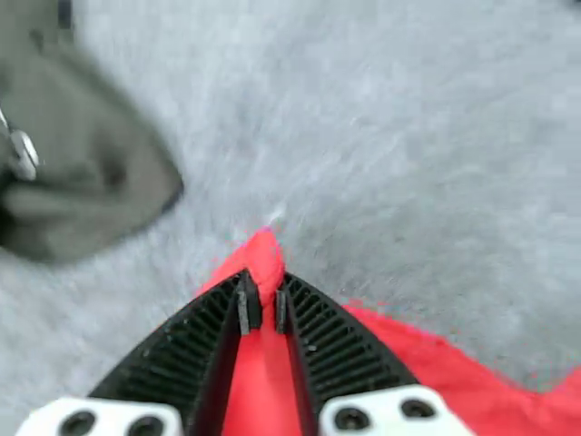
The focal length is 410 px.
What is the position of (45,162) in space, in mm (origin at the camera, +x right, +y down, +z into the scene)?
(-121, -27, 216)

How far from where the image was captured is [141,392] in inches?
3.18

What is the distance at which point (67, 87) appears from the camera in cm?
22.2

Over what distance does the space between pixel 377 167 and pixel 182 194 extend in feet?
0.35

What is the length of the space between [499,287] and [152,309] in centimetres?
19.7

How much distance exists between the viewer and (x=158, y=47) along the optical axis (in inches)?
9.39

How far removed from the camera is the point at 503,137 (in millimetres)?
242

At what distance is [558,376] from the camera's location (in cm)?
24.7

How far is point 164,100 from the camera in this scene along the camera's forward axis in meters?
0.23

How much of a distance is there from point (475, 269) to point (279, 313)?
164mm

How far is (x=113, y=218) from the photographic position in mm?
218

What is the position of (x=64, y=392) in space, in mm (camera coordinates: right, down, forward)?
(-108, 90, 208)

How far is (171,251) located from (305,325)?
0.411 ft

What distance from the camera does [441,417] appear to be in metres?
0.07

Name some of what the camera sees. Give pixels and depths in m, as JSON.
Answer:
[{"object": "crumpled dark olive garment", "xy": [82, 182], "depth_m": 0.218}]
